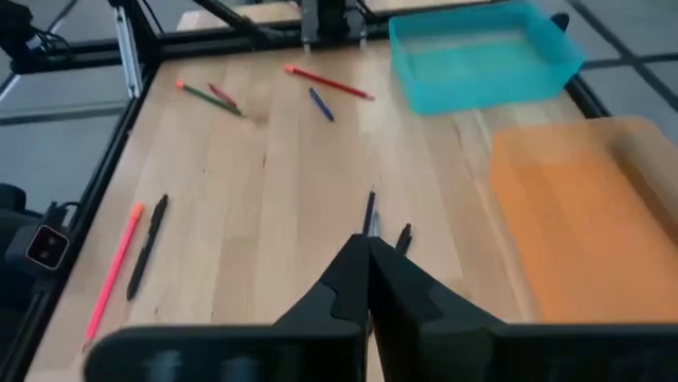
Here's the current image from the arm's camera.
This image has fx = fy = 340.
Distance from the fingertips to the black pen seen at (159,212): 43.1cm.
